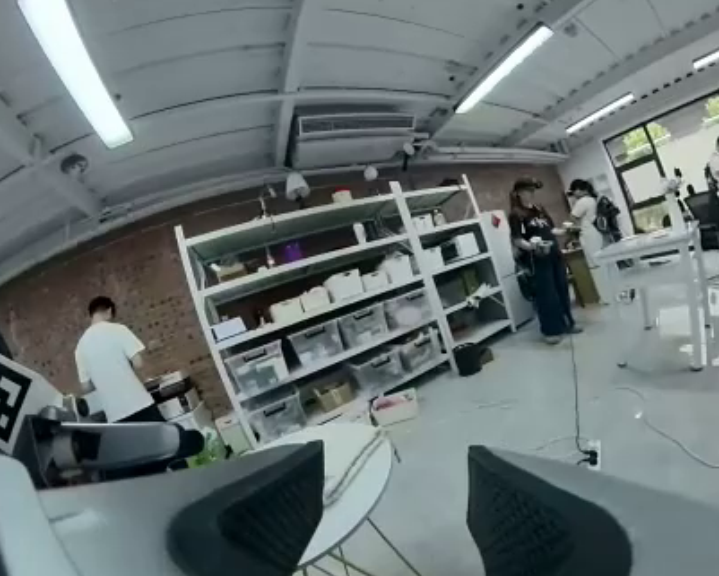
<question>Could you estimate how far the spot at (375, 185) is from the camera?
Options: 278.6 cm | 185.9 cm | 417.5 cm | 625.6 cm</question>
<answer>278.6 cm</answer>
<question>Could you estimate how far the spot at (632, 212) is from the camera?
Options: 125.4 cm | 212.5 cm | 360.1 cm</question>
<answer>360.1 cm</answer>
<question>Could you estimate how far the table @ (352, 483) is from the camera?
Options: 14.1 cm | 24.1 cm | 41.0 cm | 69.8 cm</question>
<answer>41.0 cm</answer>
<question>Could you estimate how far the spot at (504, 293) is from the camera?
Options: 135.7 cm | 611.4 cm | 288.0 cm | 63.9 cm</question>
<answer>288.0 cm</answer>
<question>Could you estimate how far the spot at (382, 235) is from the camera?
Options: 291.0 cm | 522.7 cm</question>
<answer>291.0 cm</answer>
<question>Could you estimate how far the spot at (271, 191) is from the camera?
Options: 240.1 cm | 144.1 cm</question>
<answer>240.1 cm</answer>
